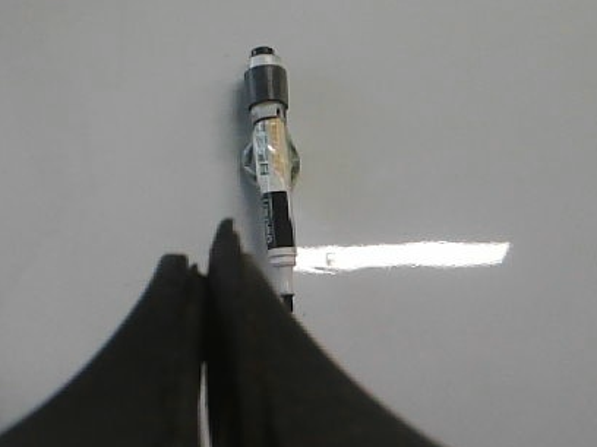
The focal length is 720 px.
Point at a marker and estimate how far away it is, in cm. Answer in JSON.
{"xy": [268, 154], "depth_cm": 36.4}
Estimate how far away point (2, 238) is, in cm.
37.9
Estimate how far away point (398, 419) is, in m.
0.074
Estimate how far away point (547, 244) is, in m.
0.374
